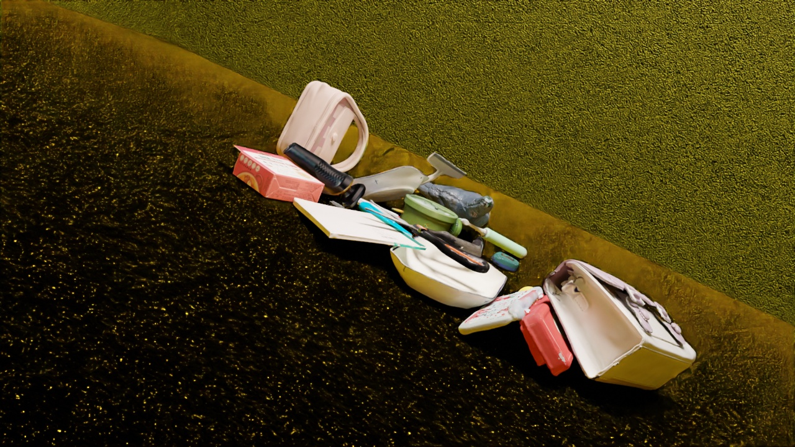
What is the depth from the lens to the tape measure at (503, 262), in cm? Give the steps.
Edges: (492, 254), (518, 268)
Real span parallel to the image plane ≈ 5.9 cm
Apparent span = sqrt((518 - 492)^2 + (268 - 254)^2) = 30 px
Focal length ≈ 570 px
Distance = focal length * real span / apparent span = 570 * 5.9 / 30 = 112.1 cm
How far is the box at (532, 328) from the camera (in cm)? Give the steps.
Edges: (466, 318), (570, 365)
Real span parallel to the image plane ≈ 14.7 cm
Apparent span = sqrt((570 - 466)^2 + (365 - 318)^2) = 114 px
Distance = focal length * real span / apparent span = 570 * 14.7 / 114 = 73.5 cm
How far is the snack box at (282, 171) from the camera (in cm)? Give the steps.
Edges: (233, 167), (323, 189)
Real span parallel to the image plane ≈ 15.7 cm
Apparent span = sqrt((323 - 233)^2 + (189 - 167)^2) = 93 px
Distance = focal length * real span / apparent span = 570 * 15.7 / 93 = 96.2 cm
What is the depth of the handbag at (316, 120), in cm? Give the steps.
Edges: (315, 80), (281, 154)
Real span parallel to the image plane ≈ 18.7 cm
Apparent span = sqrt((315 - 281)^2 + (154 - 80)^2) = 81 px
Distance = focal length * real span / apparent span = 570 * 18.7 / 81 = 131.6 cm
